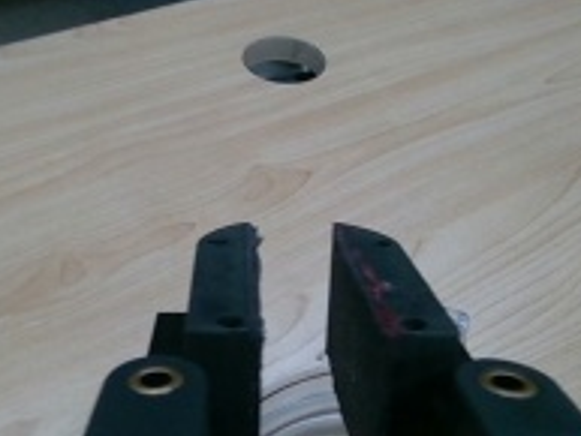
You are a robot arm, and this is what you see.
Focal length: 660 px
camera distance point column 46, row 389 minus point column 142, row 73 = -138 millimetres
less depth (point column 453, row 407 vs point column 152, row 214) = point column 453, row 407
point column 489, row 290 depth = 287 millimetres
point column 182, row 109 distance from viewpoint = 348 millimetres
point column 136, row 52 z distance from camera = 379 millimetres
